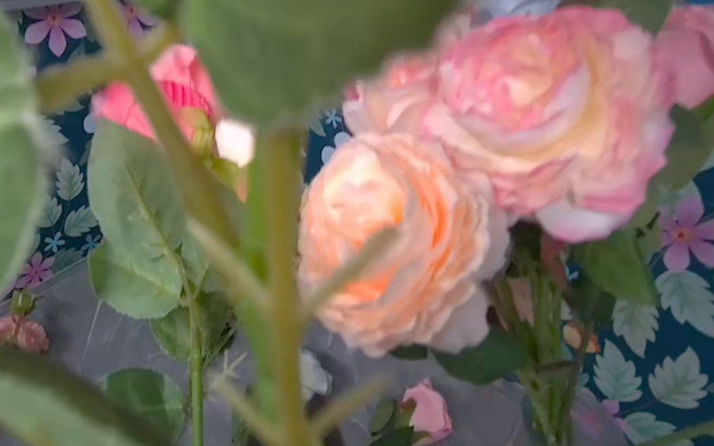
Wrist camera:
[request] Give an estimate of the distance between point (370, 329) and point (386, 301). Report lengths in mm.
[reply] The distance is about 11 millimeters.
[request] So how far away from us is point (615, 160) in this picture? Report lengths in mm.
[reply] Roughly 156 millimeters from the viewpoint.
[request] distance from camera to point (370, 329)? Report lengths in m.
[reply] Looks like 0.156 meters.
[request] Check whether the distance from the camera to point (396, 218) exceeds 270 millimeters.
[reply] no
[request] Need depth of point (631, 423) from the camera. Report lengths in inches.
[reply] It's roughly 24.4 inches from the lens.
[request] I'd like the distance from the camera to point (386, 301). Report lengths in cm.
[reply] The camera is 15.2 centimeters from point (386, 301).
